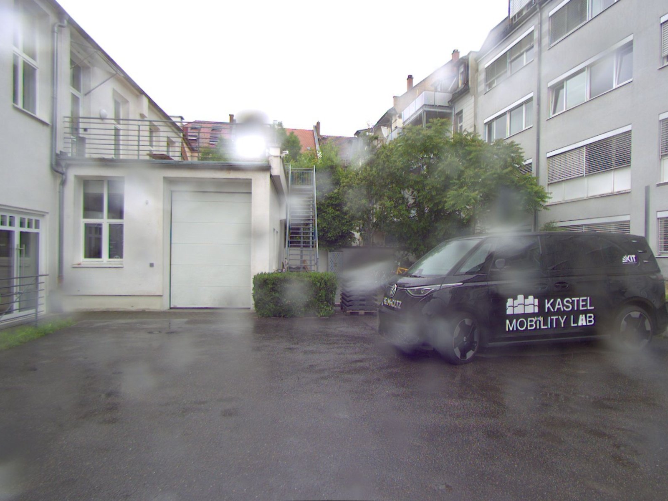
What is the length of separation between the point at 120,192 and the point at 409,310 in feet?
30.0

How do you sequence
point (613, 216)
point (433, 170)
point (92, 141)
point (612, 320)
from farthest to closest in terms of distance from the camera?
1. point (433, 170)
2. point (613, 216)
3. point (92, 141)
4. point (612, 320)

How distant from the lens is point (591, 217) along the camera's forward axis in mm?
15979

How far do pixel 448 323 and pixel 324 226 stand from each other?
1694 centimetres

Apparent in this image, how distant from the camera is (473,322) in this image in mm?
6080

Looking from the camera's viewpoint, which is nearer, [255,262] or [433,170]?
[255,262]

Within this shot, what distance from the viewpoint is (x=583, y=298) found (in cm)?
628

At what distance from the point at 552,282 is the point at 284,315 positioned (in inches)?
227

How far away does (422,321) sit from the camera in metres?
5.83

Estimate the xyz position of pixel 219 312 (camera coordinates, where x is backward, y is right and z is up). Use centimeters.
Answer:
(-1049, -291, -152)

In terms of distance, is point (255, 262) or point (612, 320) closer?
point (612, 320)

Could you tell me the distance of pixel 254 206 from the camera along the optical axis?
1168 centimetres

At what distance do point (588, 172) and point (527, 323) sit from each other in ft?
43.4

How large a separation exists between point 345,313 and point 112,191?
7.63m

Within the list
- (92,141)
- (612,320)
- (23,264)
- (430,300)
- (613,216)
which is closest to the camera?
(430,300)

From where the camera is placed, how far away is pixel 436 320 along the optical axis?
610 cm

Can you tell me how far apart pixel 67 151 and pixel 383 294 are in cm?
1180

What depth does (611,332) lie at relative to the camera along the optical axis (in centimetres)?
635

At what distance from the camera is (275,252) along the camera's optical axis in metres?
16.4

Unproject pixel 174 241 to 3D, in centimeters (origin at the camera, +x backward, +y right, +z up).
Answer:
(-1218, -473, 25)

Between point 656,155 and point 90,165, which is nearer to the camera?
point 90,165

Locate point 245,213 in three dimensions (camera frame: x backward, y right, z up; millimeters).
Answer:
(-12374, -2665, 1079)

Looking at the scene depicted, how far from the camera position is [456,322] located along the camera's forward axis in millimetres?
5796
